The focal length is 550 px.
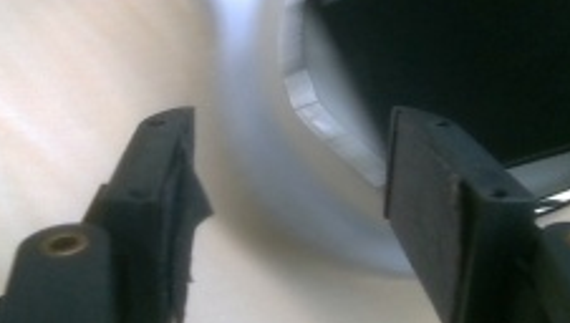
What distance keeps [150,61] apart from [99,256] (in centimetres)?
16.9

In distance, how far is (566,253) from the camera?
71 millimetres

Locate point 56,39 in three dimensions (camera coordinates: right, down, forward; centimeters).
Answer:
(-9.1, -4.8, 20.8)

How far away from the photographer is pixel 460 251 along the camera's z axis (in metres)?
0.082

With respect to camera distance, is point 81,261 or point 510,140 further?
point 510,140

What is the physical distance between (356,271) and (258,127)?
70 millimetres

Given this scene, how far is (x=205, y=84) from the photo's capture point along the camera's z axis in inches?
9.01

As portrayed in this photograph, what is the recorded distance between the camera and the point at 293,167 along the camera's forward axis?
0.712 ft

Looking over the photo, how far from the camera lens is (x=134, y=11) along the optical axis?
0.745 ft

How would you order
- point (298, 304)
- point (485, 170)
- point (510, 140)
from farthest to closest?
1. point (298, 304)
2. point (510, 140)
3. point (485, 170)

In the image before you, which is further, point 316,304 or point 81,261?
point 316,304

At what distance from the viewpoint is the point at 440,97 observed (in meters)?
0.202

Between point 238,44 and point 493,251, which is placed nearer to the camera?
point 493,251

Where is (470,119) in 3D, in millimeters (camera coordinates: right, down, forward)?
(64, -15, 196)

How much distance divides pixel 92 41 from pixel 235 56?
0.060m

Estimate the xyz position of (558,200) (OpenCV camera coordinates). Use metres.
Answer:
(0.084, 0.012, 0.178)

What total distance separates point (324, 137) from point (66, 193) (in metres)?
0.093

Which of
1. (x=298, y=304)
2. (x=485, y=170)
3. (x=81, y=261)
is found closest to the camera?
(x=81, y=261)

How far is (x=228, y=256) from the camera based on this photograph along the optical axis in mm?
208

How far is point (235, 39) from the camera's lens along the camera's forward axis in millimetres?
231

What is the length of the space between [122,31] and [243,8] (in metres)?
0.053

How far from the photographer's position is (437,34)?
0.192 meters

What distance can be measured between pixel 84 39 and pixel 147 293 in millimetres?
167
